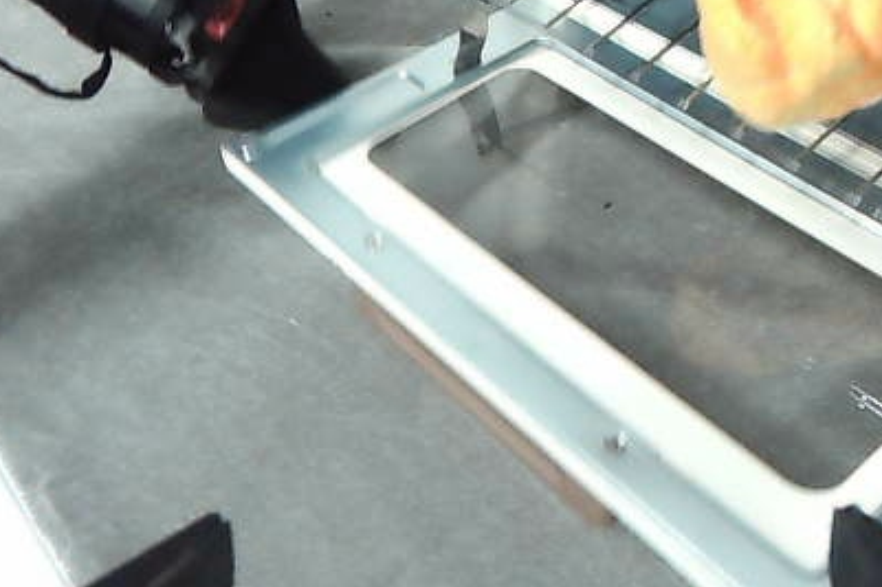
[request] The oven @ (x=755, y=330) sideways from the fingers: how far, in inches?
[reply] right 3.4 in
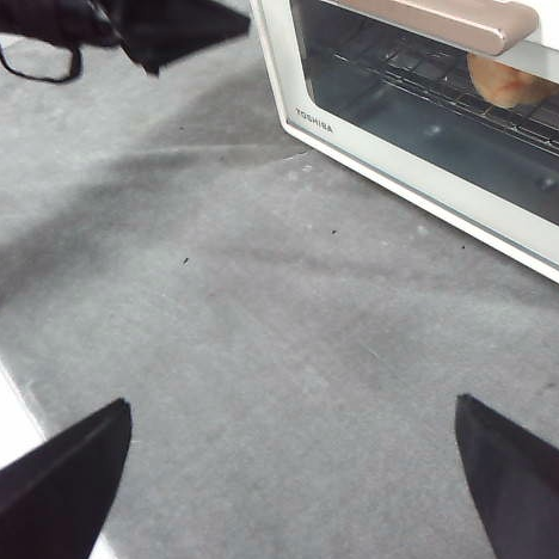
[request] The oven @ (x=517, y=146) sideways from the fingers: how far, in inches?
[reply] right 6.4 in
